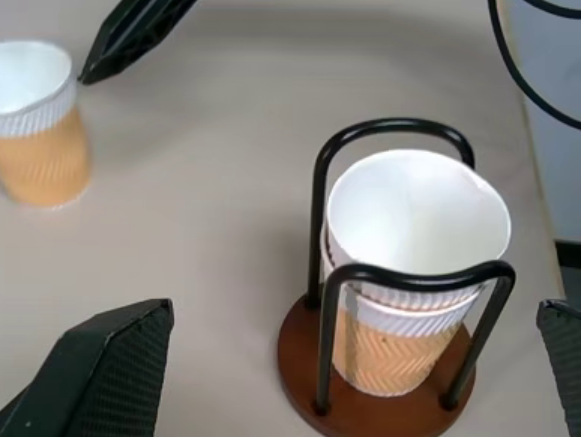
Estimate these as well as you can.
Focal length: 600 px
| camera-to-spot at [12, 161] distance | 0.359 m |
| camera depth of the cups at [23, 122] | 0.338 m |
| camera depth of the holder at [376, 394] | 0.290 m |
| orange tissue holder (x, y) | Not in the image |
